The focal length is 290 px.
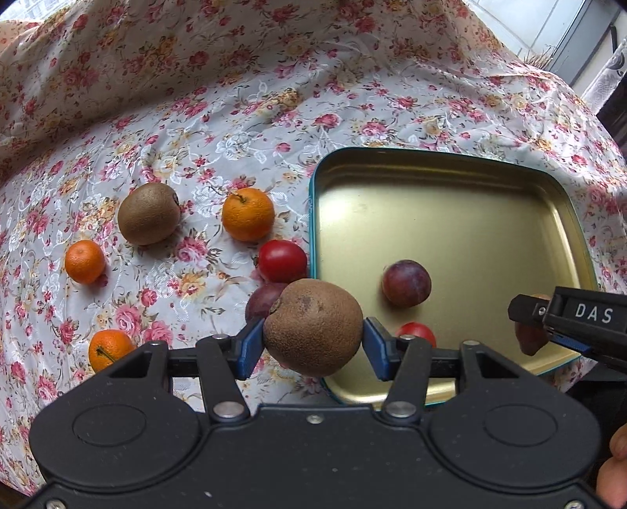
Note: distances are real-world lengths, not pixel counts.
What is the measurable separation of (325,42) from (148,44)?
221 mm

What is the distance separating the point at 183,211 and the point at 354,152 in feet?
0.528

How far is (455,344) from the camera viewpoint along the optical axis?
0.214m

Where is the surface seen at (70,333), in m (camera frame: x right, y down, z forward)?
(-0.228, 0.072, 0.192)

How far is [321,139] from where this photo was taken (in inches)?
11.22

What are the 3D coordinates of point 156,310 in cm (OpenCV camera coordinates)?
(-13.0, 4.5, 21.1)

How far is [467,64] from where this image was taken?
363 millimetres

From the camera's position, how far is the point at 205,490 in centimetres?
3.6

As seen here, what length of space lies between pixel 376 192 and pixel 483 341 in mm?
166

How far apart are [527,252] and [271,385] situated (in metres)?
0.277

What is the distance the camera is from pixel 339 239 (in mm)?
242

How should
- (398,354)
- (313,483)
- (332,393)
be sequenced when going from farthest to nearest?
(332,393), (398,354), (313,483)

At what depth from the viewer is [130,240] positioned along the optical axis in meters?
0.207

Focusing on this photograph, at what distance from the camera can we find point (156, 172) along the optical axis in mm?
260

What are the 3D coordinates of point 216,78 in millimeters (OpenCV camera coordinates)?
(-127, -225, 306)

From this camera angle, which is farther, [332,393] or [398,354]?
[332,393]

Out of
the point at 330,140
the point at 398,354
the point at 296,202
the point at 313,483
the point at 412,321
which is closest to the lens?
the point at 313,483

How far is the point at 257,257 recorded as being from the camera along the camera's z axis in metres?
0.213

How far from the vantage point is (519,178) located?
267 mm

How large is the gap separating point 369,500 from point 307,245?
21.0cm

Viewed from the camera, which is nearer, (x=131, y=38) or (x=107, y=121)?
(x=131, y=38)

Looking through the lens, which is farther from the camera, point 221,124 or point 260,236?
point 221,124

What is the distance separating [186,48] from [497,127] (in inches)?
16.25
